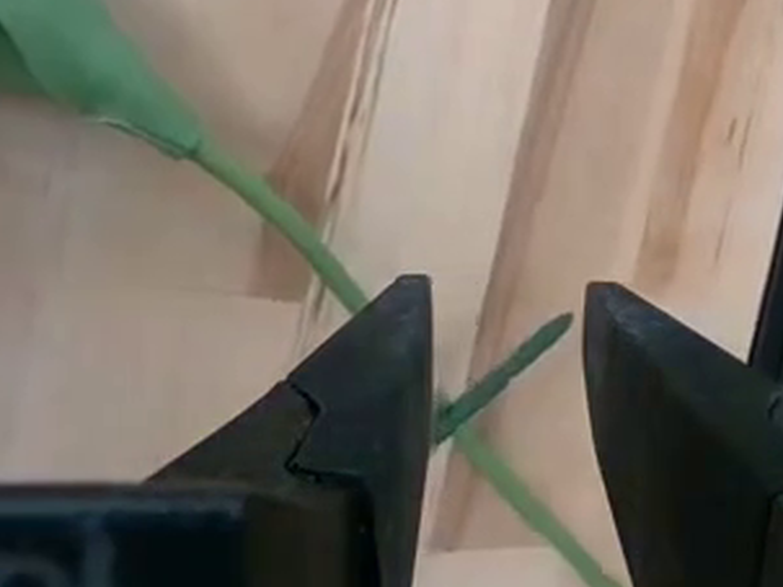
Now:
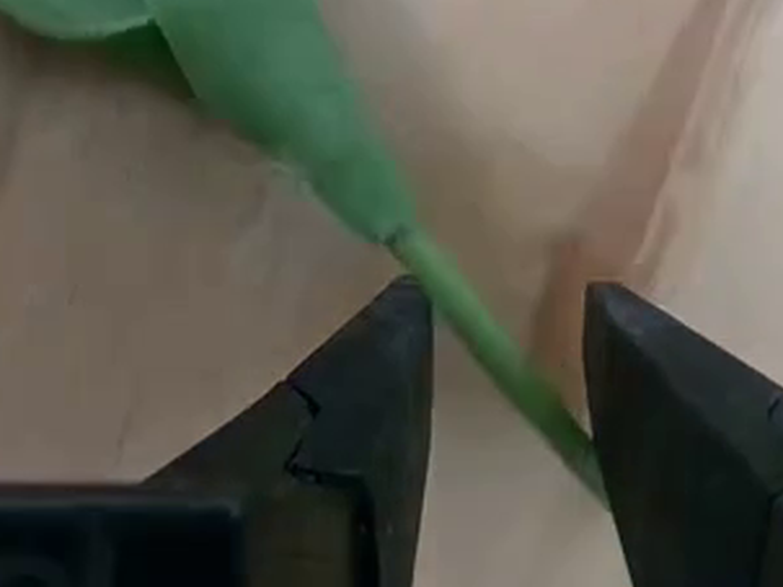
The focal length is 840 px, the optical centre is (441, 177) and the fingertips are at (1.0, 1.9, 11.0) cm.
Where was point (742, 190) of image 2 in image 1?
[392, 131]
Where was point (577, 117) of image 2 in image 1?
[277, 83]
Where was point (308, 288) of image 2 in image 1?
[98, 228]
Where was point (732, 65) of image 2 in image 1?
[375, 48]
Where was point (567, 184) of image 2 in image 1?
[271, 138]
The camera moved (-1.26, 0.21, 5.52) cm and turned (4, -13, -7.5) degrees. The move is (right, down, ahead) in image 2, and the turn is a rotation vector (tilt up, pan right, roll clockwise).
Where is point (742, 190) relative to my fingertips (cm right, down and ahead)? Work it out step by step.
Same point in image 1: (392, 131)
Lens distortion: small
Corrected for the turn = (392, 131) rotated by (-4, 13, 7.5) degrees = (586, 196)
Parallax in x = 586 - 742 = -156 px
Pixels from centre = 586 - 441 = 145 px
Depth = (focal length * move right - pixels from centre * move ahead) / parallax = (840 * (-1.26) - 145 * 5.52) / (-156) = (-1058.4 - 800.4) / (-156) = -1858.8 / (-156) = 11.9 cm
Right of the camera = (x - centre x) * depth / focal length = (742 - 441) * 11.9 / 840 = 4.3 cm
Down from the camera = (y - centre y) * depth / focal length = (190 - 177) * 11.9 / 840 = 0.2 cm
Offset = (right, down, depth) - fingertips = (4.3, 0.2, 11.9) - (1.0, 1.9, 11.0) = (3.3, -1.7, 0.9) cm
Between the fingers? maybe
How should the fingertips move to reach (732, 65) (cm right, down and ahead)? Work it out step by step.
Same point in image 1: (375, 48)
Lens distortion: small
Corrected for the turn = (375, 48) rotated by (-4, 13, 7.5) degrees = (580, 112)
Parallax in x = 580 - 732 = -152 px
Pixels from centre = 580 - 441 = 139 px
Depth = (focal length * move right - pixels from centre * move ahead) / parallax = (840 * (-1.26) - 139 * 5.52) / (-152) = (-1058.4 - 767.28) / (-152) = -1825.68 / (-152) = 12.0 cm
Right of the camera = (x - centre x) * depth / focal length = (732 - 441) * 12.0 / 840 = 4.2 cm
Down from the camera = (y - centre y) * depth / focal length = (65 - 177) * 12.0 / 840 = -1.6 cm
Offset = (right, down, depth) - fingertips = (4.2, -1.6, 12.0) - (1.0, 1.9, 11.0) = (3.2, -3.5, 1.0) cm
Between the fingers? no
